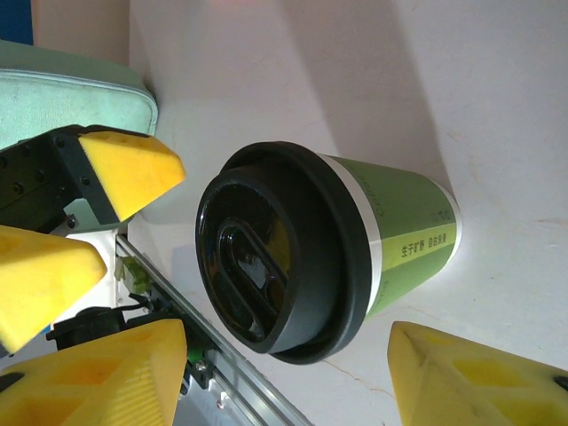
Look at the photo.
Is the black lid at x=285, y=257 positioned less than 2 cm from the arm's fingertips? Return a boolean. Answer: False
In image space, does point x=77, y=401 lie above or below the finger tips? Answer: Below
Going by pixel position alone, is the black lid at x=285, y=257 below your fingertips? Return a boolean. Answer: False
